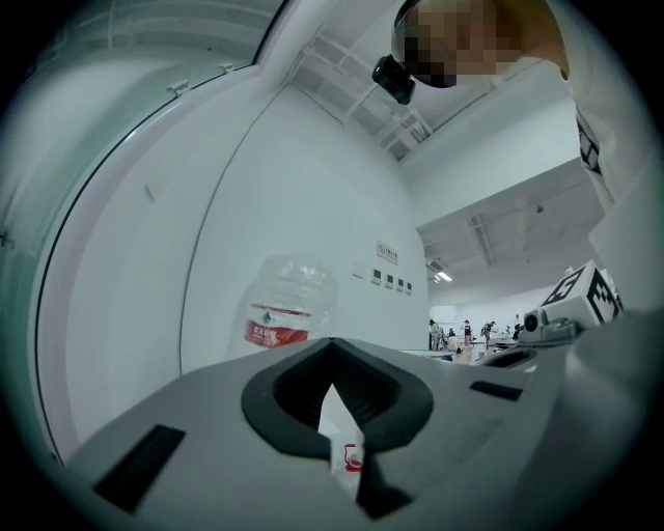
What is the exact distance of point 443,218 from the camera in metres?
1.292

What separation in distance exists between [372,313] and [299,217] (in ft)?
2.172

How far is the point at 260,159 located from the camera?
67.5 centimetres

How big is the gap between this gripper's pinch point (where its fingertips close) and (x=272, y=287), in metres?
0.322

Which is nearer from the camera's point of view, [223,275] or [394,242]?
[223,275]

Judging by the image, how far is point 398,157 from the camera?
1.938 metres

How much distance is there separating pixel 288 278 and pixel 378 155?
1860 mm

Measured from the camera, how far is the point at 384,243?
43.16 inches

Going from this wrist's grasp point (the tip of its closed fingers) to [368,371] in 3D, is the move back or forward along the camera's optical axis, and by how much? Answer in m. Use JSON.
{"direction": "back", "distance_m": 0.042}

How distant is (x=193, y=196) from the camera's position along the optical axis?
1.514 feet

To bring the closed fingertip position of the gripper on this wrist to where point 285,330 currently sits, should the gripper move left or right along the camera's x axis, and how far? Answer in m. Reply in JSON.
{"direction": "left", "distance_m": 0.114}

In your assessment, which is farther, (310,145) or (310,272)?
(310,145)

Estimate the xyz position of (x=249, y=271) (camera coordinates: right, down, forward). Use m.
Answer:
(-0.299, 0.026, 0.544)

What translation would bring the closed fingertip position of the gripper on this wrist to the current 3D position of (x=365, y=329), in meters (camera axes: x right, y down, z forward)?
(0.185, 0.301, 0.694)

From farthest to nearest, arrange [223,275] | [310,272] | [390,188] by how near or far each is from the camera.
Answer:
[390,188] → [223,275] → [310,272]

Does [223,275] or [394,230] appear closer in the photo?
[223,275]

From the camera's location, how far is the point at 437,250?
3.984 meters

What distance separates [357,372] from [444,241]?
4554 mm

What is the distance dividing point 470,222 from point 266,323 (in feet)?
13.480

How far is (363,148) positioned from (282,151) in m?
1.032

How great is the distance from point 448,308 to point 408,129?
21.576 feet

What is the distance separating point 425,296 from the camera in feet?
4.258

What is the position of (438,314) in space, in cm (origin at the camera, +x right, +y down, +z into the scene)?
(441.5, 207.3, 550.3)

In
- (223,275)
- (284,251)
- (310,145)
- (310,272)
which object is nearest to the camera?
(310,272)

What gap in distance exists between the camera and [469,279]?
15.832 ft

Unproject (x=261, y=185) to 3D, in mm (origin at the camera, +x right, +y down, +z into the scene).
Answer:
(-318, -369, 652)

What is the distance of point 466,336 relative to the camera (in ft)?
15.225
